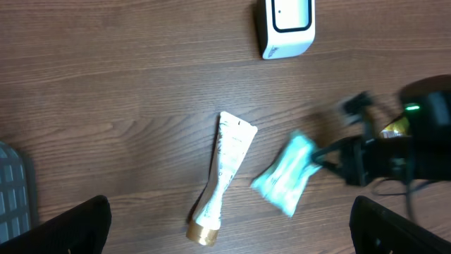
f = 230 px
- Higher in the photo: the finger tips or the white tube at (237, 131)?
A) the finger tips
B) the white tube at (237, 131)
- B
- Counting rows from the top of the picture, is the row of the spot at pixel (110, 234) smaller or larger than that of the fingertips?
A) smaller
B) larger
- B
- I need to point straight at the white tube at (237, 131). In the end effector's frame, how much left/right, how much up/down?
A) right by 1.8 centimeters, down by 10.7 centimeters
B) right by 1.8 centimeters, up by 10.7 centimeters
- A
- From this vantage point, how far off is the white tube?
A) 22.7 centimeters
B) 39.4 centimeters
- B
